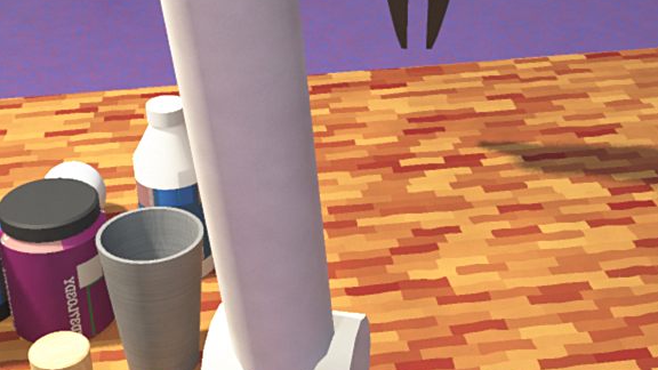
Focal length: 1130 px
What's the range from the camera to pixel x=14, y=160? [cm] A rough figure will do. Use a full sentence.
In this image, the depth of pixel x=14, y=160 is roughly 111 cm.
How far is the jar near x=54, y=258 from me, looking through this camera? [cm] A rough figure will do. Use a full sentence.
From the lens, the jar near x=54, y=258 is about 80 cm away.
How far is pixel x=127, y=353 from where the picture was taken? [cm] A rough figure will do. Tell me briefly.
Along the camera's viewing axis, pixel x=127, y=353 is 80 cm out.
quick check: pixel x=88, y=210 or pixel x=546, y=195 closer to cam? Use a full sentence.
In this photo, of pixel x=88, y=210 and pixel x=546, y=195, the one closer to the camera is pixel x=88, y=210.
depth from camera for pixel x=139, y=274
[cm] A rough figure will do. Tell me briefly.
The scene depth at pixel x=139, y=274 is 75 cm.
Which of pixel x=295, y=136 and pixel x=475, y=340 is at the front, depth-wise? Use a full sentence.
Comparing pixel x=295, y=136 with pixel x=475, y=340, the nearer to the camera is pixel x=295, y=136.
